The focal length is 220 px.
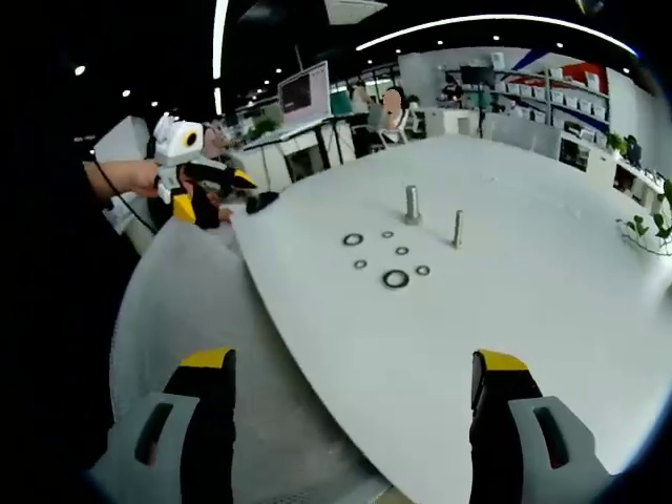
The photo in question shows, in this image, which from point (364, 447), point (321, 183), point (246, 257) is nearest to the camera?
point (364, 447)

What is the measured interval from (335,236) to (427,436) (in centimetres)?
33.0

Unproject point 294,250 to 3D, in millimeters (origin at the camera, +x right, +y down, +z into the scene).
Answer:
(-88, -12, 389)

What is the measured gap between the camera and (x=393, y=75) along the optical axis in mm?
2598

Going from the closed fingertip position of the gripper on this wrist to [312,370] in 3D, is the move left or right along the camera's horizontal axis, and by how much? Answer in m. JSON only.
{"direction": "left", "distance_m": 0.036}

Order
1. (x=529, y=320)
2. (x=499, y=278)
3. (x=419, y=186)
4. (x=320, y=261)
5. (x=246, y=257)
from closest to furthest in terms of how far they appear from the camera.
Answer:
(x=529, y=320) < (x=499, y=278) < (x=320, y=261) < (x=246, y=257) < (x=419, y=186)

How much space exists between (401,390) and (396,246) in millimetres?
211

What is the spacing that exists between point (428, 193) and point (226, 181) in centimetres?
40.3

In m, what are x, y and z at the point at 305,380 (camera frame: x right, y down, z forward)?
(-0.040, 0.125, 0.199)

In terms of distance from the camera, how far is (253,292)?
0.33 metres

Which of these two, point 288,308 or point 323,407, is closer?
point 323,407

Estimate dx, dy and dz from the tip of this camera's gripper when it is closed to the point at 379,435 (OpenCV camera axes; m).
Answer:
(0.025, 0.084, 0.012)

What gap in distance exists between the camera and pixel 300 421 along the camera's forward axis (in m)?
0.16

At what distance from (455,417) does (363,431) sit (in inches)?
3.03

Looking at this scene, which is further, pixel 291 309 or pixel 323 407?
pixel 291 309

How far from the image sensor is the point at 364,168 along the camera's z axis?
26.65 inches

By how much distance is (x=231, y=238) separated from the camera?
52.9cm

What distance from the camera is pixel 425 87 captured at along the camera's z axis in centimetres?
228.0

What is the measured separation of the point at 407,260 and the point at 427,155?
1.801 ft

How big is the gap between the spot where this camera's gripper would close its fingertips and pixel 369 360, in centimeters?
8.5

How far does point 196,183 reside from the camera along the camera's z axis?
313mm

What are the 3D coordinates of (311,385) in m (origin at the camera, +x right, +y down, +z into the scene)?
(-0.032, 0.126, 0.190)

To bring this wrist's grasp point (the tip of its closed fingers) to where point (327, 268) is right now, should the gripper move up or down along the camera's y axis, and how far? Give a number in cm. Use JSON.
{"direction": "up", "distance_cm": 4.5}

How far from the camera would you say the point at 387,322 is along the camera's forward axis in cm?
22.8

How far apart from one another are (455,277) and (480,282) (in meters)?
0.03

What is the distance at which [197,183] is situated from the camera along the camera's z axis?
0.32m
